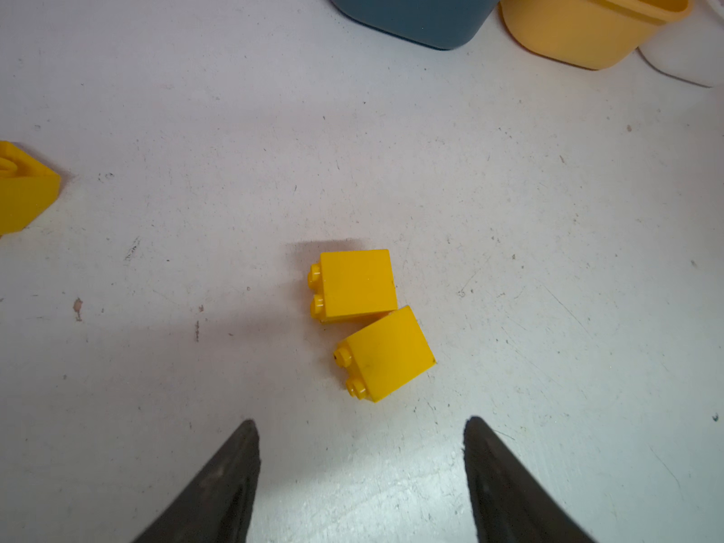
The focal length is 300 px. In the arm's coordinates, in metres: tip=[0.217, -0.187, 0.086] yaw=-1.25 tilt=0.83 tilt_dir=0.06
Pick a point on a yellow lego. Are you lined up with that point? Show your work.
Yellow lego: pixel (383, 355)
Where the gripper would land if lowered straight down: (316, 415)
Gap right in the picture ≈ 0.027 m
Gap up in the picture ≈ 0.028 m
Picture right, in the arm's axes = (cos(yaw), sin(yaw)) = (cos(-1.25), sin(-1.25)) = (0.315, -0.949)
Picture up, in the arm's axes = (-sin(yaw), cos(yaw)) = (0.949, 0.315)
Move = gap right × picture right + gap up × picture up = 0.027 × (0.315, -0.949) + 0.028 × (0.949, 0.315) = (0.035, -0.017) m
Target = tip + move = (0.217, -0.187) + (0.035, -0.017) = (0.252, -0.204) m
Length of the move = √(0.035² + (-0.017)²) = 0.039 m
Lined up (within 0.02 m)? 0.039 ≥ 0.02, so no
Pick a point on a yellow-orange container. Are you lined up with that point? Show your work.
Yellow-orange container: pixel (585, 32)
Where the gripper would land if lowered straight down: (316, 415)
Gap right in the picture ≈ 0.222 m
Gap up in the picture ≈ 0.289 m
Picture right, in the arm's axes = (cos(yaw), sin(yaw)) = (cos(-1.25), sin(-1.25)) = (0.315, -0.949)
Picture up, in the arm's axes = (-sin(yaw), cos(yaw)) = (0.949, 0.315)
Move = gap right × picture right + gap up × picture up = 0.222 × (0.315, -0.949) + 0.289 × (0.949, 0.315) = (0.344, -0.120) m
Target = tip + move = (0.217, -0.187) + (0.344, -0.120) = (0.561, -0.307) m
Length of the move = √(0.344² + (-0.120)²) = 0.364 m
Lined up (within 0.02 m)? 0.364 ≥ 0.02, so no
